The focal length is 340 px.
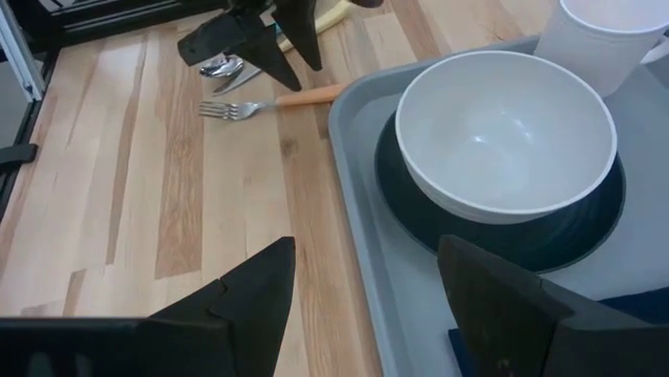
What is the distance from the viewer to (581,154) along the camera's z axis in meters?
0.244

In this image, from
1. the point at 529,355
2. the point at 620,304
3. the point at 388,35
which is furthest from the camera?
the point at 388,35

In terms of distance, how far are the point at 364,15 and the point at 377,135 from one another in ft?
0.676

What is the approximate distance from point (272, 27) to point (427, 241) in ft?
0.741

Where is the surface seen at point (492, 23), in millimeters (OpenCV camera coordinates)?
(192, -205, 411)

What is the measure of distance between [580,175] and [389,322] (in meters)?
0.172

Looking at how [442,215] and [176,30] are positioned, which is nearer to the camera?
[442,215]

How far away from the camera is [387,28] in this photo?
1.420 feet

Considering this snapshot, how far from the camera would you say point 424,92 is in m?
0.282

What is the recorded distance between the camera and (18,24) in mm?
456

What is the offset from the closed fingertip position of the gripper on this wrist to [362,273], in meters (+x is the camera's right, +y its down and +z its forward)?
(0.010, 0.047, 0.159)

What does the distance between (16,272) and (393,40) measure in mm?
482

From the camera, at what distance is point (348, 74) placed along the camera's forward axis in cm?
40.3

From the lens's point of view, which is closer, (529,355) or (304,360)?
(529,355)

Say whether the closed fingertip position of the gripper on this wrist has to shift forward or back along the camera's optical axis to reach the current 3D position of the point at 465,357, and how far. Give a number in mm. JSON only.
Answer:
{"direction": "forward", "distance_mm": 134}

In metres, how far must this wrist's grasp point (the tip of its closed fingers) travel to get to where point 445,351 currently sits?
0.184

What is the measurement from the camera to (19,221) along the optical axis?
36.5cm

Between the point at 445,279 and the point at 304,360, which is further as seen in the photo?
the point at 304,360

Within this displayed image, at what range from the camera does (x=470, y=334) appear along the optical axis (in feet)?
0.285

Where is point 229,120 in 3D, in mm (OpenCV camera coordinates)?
(-124, -81, 394)

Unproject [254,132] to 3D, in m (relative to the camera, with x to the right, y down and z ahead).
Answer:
(-0.091, -0.065, 0.380)

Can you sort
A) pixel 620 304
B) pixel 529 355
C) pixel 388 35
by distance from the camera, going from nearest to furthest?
1. pixel 529 355
2. pixel 620 304
3. pixel 388 35

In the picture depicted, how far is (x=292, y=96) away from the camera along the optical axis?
396 millimetres

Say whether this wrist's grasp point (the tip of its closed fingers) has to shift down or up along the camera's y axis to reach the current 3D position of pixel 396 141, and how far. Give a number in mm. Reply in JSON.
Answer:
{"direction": "up", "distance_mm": 64}

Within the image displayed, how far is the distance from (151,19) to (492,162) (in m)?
0.520

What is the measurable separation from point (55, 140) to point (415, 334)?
1.553 feet

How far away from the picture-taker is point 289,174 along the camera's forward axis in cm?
34.6
